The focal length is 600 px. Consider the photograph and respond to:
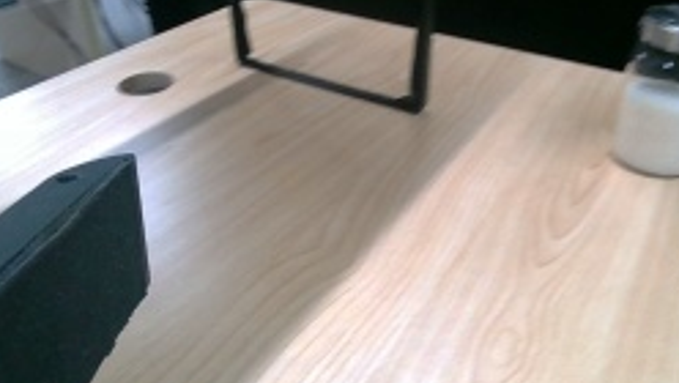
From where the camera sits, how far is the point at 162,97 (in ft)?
2.18

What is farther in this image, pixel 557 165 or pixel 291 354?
pixel 557 165

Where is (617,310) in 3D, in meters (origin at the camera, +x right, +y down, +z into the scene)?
(0.178, 0.076, 0.384)

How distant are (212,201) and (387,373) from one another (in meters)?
0.22

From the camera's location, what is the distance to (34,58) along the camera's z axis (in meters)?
2.01

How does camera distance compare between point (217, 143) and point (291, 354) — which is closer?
point (291, 354)

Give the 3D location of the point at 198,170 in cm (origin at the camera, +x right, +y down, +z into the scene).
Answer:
(-12.5, -1.9, 53.4)

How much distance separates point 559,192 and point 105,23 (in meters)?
1.78

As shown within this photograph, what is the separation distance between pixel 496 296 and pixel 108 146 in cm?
38.9

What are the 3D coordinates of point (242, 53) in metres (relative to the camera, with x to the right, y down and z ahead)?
(-0.121, -0.173, 0.734)

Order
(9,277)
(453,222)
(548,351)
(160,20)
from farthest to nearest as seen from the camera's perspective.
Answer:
(160,20)
(453,222)
(548,351)
(9,277)

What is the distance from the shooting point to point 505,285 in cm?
40.5

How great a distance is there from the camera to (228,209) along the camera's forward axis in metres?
0.48

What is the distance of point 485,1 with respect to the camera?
1198mm

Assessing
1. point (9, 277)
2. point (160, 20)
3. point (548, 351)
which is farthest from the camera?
point (160, 20)

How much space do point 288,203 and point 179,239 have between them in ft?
0.29

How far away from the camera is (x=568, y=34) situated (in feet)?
3.74

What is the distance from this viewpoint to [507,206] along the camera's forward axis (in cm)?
48.0

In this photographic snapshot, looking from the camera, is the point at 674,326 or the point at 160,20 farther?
the point at 160,20

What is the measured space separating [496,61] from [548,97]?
11.1 centimetres

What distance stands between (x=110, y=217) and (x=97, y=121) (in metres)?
0.58

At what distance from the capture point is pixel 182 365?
1.167 ft

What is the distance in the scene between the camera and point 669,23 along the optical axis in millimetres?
474
